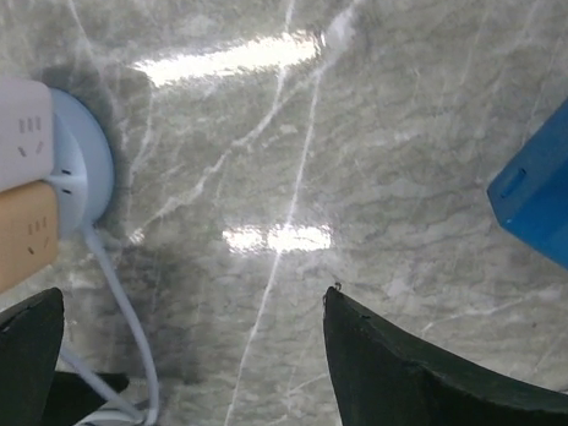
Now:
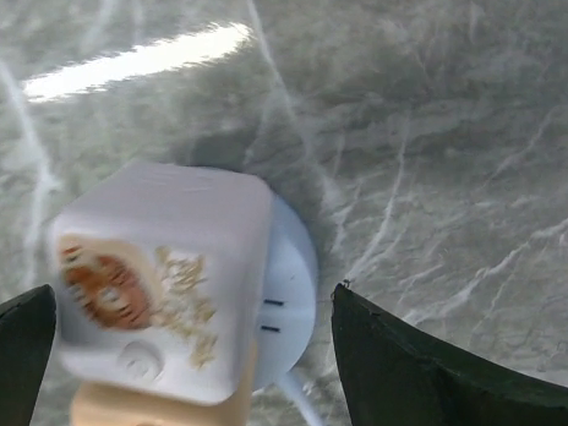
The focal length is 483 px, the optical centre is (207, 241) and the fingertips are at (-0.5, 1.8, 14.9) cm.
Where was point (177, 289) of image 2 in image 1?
out of view
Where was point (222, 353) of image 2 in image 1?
out of view
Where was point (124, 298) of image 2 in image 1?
out of view
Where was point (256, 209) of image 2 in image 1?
[21, 94]
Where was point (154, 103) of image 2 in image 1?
[20, 45]
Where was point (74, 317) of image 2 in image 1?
out of view
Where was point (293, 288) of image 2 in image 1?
[72, 161]
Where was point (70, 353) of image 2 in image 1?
out of view
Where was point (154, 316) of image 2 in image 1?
out of view
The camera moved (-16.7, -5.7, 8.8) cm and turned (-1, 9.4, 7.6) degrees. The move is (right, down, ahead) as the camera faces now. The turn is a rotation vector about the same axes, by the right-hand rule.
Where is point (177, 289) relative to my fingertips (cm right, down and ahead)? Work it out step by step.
In image 1: out of view, so can't triangulate
Estimated depth ≈ 12.7 cm
Right of the camera = (x - centre x) · depth / focal length = (177 - 207) · 12.7 / 483 = -0.8 cm
Down from the camera = (y - centre y) · depth / focal length = (289 - 241) · 12.7 / 483 = 1.3 cm
From the fingertips = (right, down, depth) - fingertips = (-0.8, 1.3, 12.7) - (-0.5, 1.8, 14.9) = (-0.3, -0.5, -2.2) cm
Would closing now pinch that exact spot? no
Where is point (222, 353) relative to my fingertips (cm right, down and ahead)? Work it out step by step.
In image 1: out of view, so can't triangulate
Estimated depth ≈ 13.2 cm
Right of the camera = (x - centre x) · depth / focal length = (222 - 207) · 13.2 / 483 = 0.4 cm
Down from the camera = (y - centre y) · depth / focal length = (353 - 241) · 13.2 / 483 = 3.1 cm
From the fingertips = (right, down, depth) - fingertips = (0.4, 3.1, 13.2) - (-0.5, 1.8, 14.9) = (0.9, 1.3, -1.7) cm
Would closing now pinch that exact spot? yes
